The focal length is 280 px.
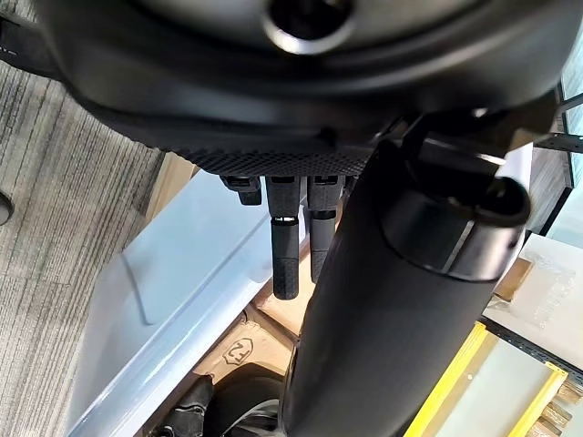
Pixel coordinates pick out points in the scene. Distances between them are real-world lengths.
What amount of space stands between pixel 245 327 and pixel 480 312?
8.64 inches

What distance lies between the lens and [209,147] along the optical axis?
0.205 feet

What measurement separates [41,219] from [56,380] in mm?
364

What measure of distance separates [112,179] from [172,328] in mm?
437

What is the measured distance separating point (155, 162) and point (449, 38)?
22.77 inches

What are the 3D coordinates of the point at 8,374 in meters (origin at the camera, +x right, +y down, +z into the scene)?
(-0.588, 0.280, 0.525)

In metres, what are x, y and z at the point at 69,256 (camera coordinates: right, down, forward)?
(-0.438, 0.044, 0.506)

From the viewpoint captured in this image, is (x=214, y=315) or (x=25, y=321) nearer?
(x=214, y=315)

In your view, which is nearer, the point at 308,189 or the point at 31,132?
the point at 308,189

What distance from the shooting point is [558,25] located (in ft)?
0.119

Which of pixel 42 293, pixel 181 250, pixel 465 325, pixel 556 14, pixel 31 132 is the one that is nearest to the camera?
pixel 556 14

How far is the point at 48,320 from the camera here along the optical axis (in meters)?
0.532

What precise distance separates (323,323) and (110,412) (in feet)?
0.592

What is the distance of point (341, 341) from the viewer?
6.7cm

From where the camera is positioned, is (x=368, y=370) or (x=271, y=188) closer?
(x=368, y=370)

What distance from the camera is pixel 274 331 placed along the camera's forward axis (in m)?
0.276

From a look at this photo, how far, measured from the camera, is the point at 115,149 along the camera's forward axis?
0.481 metres

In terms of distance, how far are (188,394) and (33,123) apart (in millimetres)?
485

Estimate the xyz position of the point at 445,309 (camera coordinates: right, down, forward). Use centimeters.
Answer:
(2.9, 1.6, 5.6)

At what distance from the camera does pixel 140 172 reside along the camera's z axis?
1.683ft

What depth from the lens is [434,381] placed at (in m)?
0.070

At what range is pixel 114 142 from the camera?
0.477 metres

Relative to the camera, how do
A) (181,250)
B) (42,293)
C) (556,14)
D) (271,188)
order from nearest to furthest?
1. (556,14)
2. (271,188)
3. (181,250)
4. (42,293)
